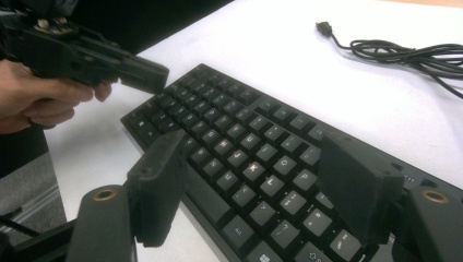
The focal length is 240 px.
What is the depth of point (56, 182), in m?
1.166
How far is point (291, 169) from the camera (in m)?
0.173
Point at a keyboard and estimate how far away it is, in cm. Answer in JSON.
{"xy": [258, 204], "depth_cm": 16.6}
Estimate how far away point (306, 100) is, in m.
0.251
